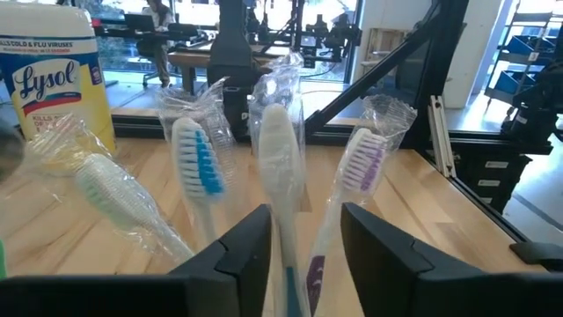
Compute the distance along the gripper's forward axis from the finger tips to the toothbrush located at column 358, row 172.

Approximately 2.8 cm

Is the gripper more to the left than the toothbrush located at column 358, row 172 is? Reply YES or NO.

YES

